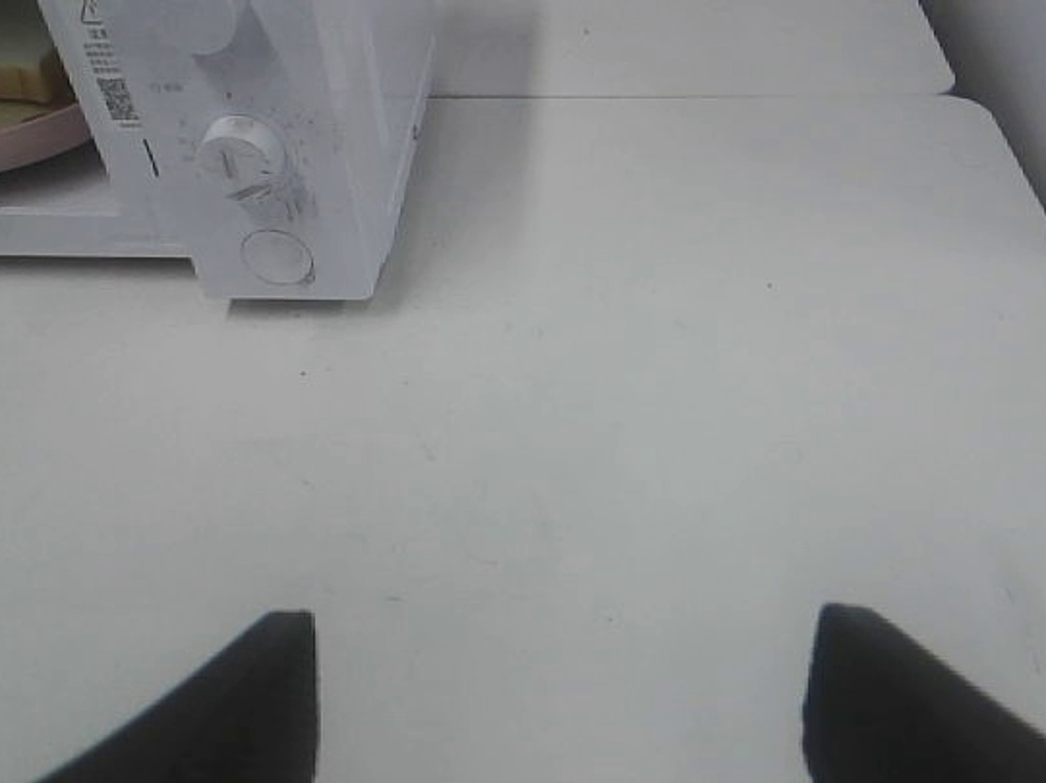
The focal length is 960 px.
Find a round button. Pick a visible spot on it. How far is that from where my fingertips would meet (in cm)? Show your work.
Where the fingertips would meet: at (564, 677), depth ≈ 12.0 cm
Round button: at (277, 256), depth ≈ 50.8 cm
Forward = object depth − fingertip depth = 50.8 − 12.0 = 38.8 cm
Right of the fingertips ≈ -15.0 cm
Down from the fingertips ≈ -12.0 cm
Distance = √(forward² + right² + down²) = √(38.8² + (-15.0)² + (-12.0)²) = 43.3 cm
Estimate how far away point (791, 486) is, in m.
0.455
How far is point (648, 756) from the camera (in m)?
0.365
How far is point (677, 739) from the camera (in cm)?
36.9
